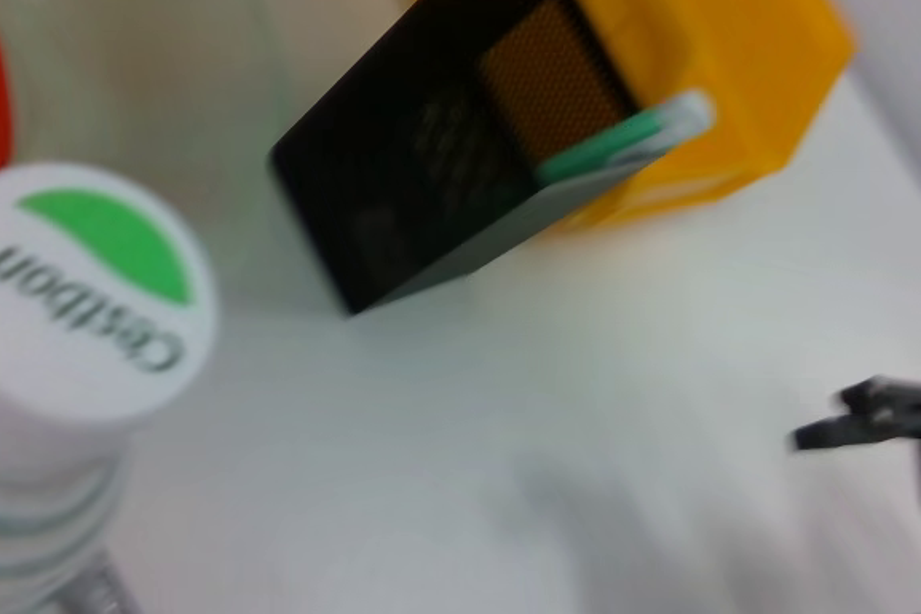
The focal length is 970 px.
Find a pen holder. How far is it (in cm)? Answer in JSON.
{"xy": [412, 184], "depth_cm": 32.0}
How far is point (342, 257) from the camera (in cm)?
35.3
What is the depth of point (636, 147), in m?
0.317
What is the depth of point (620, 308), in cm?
44.5
